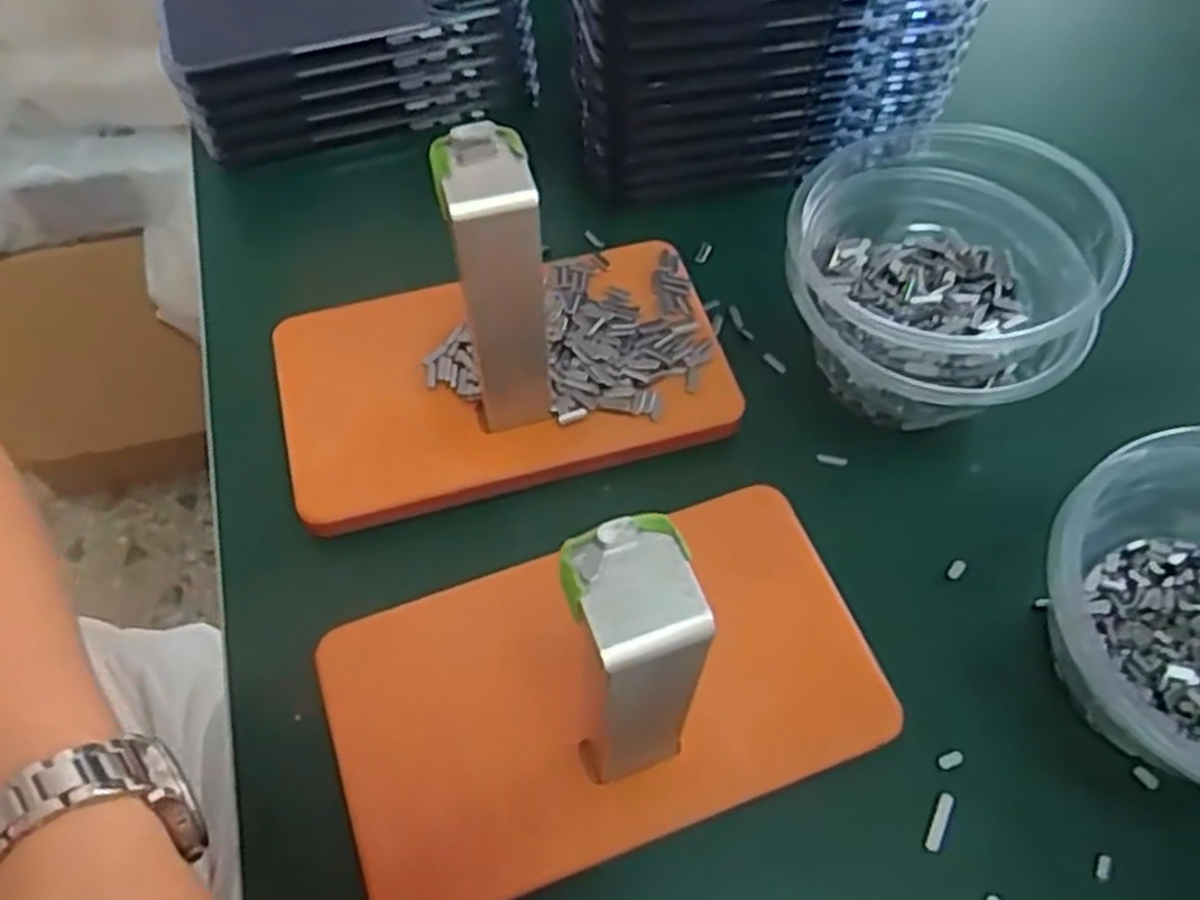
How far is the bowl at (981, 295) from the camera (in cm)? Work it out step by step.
Endpoints: (783, 261), (1132, 261)
Real span ≈ 13.5 cm
Span in the image = 1132 - 783 = 349 px
Focal length ≈ 900 px
Distance = focal length * real span / span in the image = 900 * 13.5 / 349 = 34.8 cm
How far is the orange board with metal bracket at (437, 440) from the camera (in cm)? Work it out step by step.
Endpoints: (282, 431), (710, 327)
Real span ≈ 15.4 cm
Span in the image = sqrt((710 - 282)^2 + (431 - 327)^2) = 440 px
Distance = focal length * real span / span in the image = 900 * 15.4 / 440 = 31.5 cm
